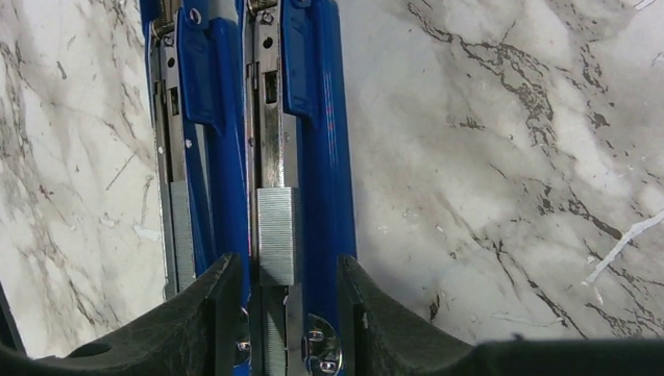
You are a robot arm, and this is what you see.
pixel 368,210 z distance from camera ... 0.168 meters
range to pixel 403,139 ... 0.163 meters
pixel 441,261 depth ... 0.157 meters
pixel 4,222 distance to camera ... 0.275 meters
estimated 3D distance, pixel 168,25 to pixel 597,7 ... 0.149 meters
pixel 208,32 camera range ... 0.184 meters
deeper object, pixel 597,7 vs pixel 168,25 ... pixel 168,25
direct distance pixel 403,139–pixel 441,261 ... 0.045 meters
